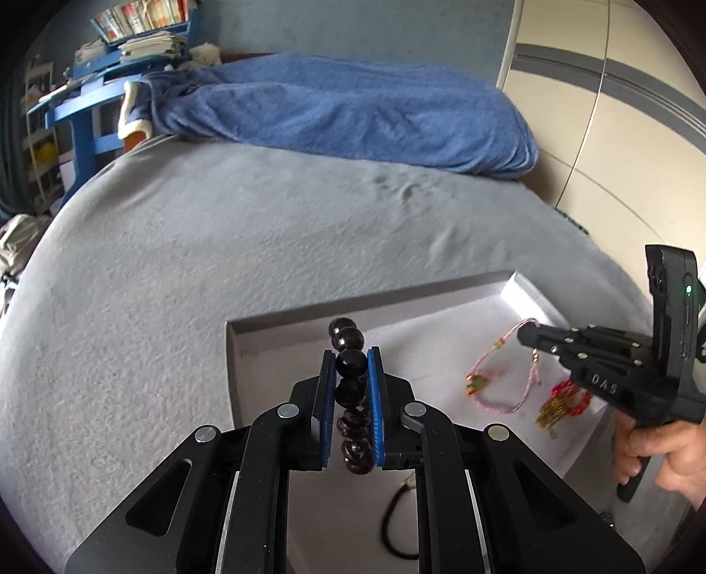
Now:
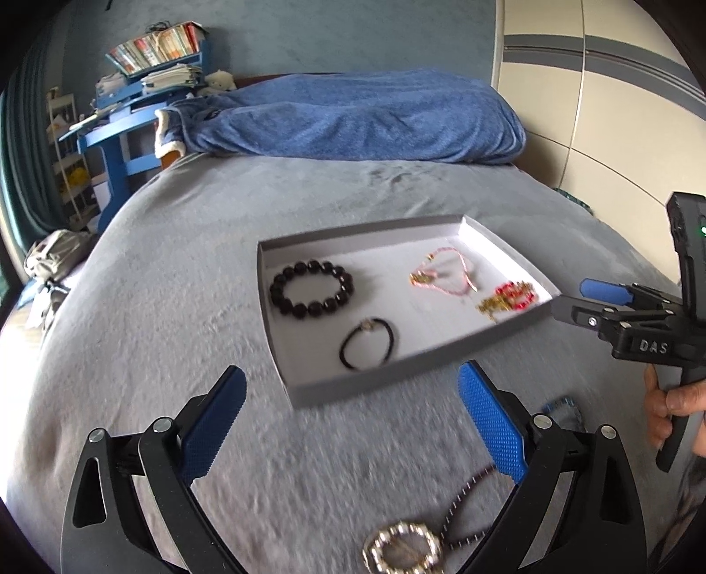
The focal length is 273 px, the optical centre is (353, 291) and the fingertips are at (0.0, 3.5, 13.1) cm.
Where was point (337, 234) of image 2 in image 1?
[353, 307]
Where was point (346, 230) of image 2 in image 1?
[366, 301]
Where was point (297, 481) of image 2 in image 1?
out of view
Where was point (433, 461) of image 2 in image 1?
out of view
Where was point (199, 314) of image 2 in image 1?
[146, 444]
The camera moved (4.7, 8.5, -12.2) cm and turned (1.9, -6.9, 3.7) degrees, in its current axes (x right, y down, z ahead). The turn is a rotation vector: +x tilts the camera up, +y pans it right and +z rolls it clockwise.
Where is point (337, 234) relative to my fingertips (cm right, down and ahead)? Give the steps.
Same point in image 1: (353, 307)
Lens distortion: small
Corrected for the turn = (353, 307) rotated by (-1.9, 6.9, -3.7) degrees = (387, 315)
Parallax in y = 315 - 234 = 81 px
Pixels from centre = 315 - 291 = 24 px
Depth = (focal length · move down - pixels from centre · move ahead) / parallax = (273 · 8.5 - 24 · (-12.2)) / 81 = (2320.5 - (-292.8)) / 81 = 2613.3 / 81 = 32.3 cm
Right of the camera ≈ -1.8 cm
Down from the camera ≈ -6.9 cm
Offset = (right, down, depth) - fingertips = (-1.8, -6.9, 32.3) - (0.0, 3.5, 13.1) = (-1.8, -10.4, 19.2) cm
Is that point where the fingertips would close? no
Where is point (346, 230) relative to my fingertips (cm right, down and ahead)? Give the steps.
Same point in image 1: (366, 301)
Lens distortion: small
Corrected for the turn = (366, 301) rotated by (-1.9, 6.9, -3.7) degrees = (400, 308)
Parallax in y = 308 - 230 = 78 px
Pixels from centre = 308 - 291 = 17 px
Depth = (focal length · move down - pixels from centre · move ahead) / parallax = (273 · 8.5 - 17 · (-12.2)) / 78 = (2320.5 - (-207.4)) / 78 = 2527.9 / 78 = 32.4 cm
Right of the camera ≈ -0.8 cm
Down from the camera ≈ -7.5 cm
Offset = (right, down, depth) - fingertips = (-0.8, -7.5, 32.4) - (0.0, 3.5, 13.1) = (-0.8, -11.0, 19.3) cm
Is that point where the fingertips would close? no
